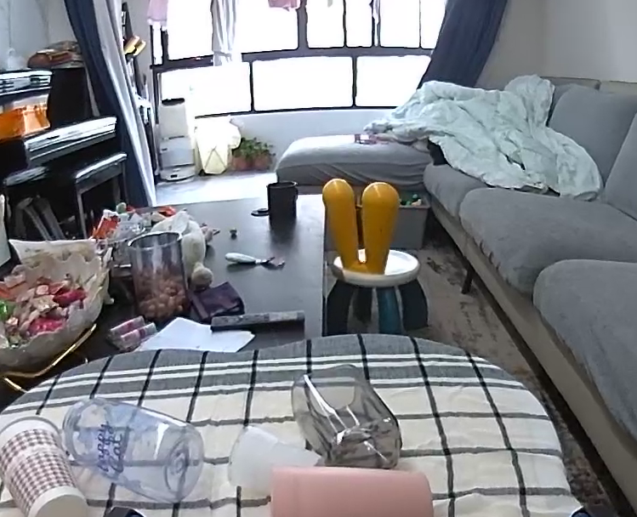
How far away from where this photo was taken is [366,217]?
142.2cm

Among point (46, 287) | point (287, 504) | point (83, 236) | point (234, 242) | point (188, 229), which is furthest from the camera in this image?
point (83, 236)

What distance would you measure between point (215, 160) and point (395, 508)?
4.686 metres

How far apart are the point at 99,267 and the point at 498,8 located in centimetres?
316.2

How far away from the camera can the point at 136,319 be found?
88.0 centimetres

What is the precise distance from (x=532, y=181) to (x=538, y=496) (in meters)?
1.703

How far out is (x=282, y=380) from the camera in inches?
21.54

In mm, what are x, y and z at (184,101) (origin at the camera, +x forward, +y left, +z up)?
(4628, 1240, 1490)

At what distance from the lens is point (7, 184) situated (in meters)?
2.157

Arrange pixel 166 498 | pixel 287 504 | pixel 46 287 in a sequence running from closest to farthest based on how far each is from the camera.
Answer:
pixel 287 504
pixel 166 498
pixel 46 287

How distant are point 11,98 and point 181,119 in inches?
90.83

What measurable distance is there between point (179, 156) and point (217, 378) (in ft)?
14.784

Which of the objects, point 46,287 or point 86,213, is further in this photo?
point 86,213

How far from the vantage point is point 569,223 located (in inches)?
54.23

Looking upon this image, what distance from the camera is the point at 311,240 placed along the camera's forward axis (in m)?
1.339

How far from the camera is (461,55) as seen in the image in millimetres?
3173

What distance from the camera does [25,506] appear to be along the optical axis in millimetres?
323

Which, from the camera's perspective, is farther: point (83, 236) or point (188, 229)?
point (83, 236)

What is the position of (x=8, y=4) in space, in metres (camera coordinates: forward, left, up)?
(2.646, 1.958, 1.727)

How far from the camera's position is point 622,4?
207.6 centimetres

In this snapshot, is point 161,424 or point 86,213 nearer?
point 161,424

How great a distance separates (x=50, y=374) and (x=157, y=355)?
0.230 metres

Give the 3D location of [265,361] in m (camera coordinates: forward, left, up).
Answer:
(0.583, 0.060, -0.116)
